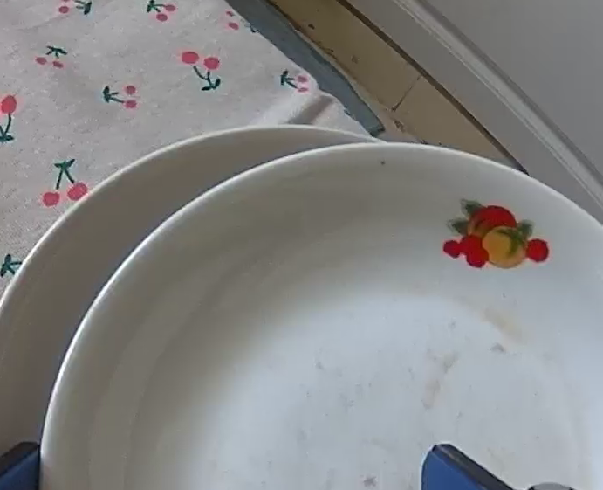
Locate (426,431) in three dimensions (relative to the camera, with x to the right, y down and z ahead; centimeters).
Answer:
(3.5, 5.0, 17.1)

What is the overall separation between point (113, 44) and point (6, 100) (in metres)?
0.045

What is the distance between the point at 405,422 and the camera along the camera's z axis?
0.171 metres

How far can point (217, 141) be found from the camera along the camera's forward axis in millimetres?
175

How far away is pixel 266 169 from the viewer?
0.524ft

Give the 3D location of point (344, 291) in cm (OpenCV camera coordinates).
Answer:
(1.2, 1.2, 17.5)

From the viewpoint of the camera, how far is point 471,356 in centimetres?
18.0

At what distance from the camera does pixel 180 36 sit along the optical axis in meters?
0.233

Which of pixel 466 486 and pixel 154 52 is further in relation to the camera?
pixel 154 52

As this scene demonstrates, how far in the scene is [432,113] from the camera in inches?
34.68

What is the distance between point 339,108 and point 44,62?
0.108 meters

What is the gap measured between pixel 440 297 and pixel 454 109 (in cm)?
71.4

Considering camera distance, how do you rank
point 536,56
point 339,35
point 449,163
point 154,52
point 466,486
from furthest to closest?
point 339,35 → point 536,56 → point 154,52 → point 449,163 → point 466,486

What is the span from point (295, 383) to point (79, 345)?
58mm

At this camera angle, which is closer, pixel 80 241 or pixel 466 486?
pixel 466 486

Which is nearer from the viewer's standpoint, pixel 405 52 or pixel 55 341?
pixel 55 341

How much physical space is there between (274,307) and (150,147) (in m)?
0.078

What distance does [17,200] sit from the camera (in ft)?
0.630

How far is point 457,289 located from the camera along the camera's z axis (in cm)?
18.2

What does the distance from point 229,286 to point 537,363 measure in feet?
0.305

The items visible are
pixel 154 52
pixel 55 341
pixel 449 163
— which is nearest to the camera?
pixel 55 341

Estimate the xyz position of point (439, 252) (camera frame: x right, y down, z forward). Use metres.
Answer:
(0.039, 0.002, 0.181)

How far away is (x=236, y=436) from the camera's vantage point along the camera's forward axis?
0.156 m
